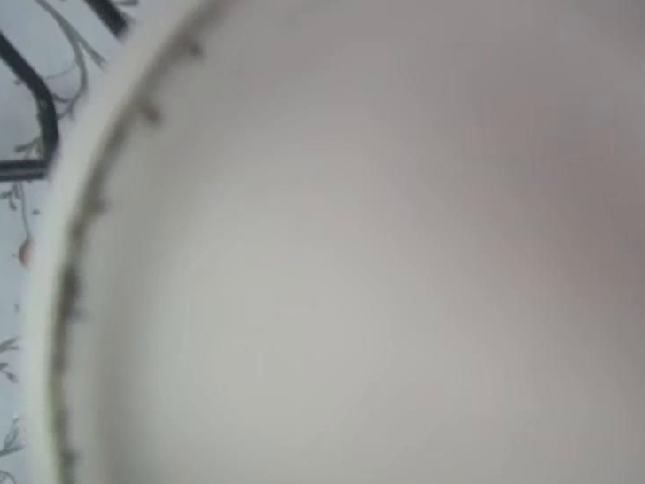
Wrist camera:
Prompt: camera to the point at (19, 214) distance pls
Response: 172 mm

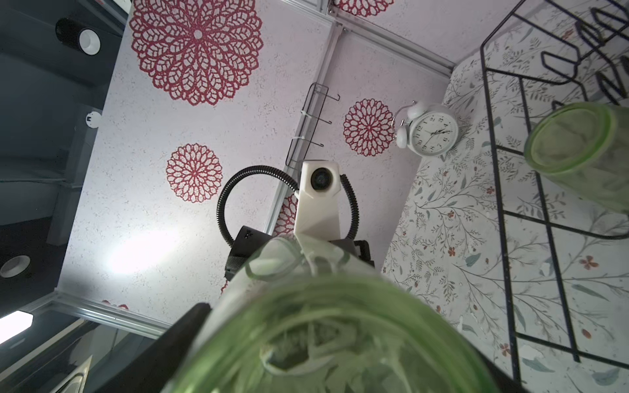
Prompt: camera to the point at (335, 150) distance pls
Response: 704 mm

